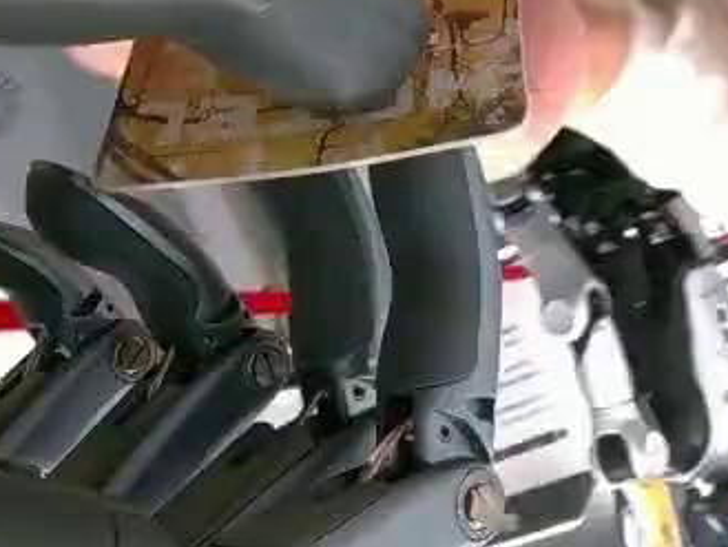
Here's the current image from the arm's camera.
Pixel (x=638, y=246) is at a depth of 70.2 inches.
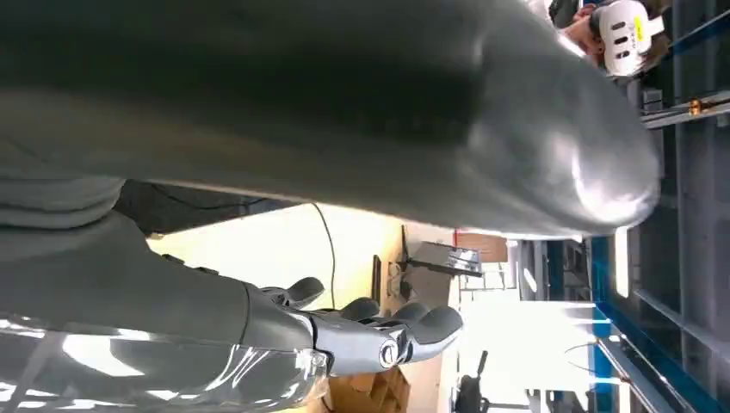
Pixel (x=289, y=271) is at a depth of 24.2 inches.
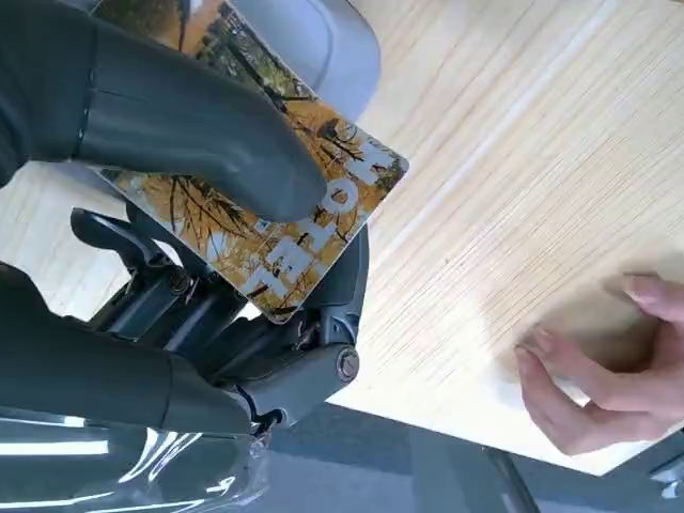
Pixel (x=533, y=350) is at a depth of 12.0 inches.
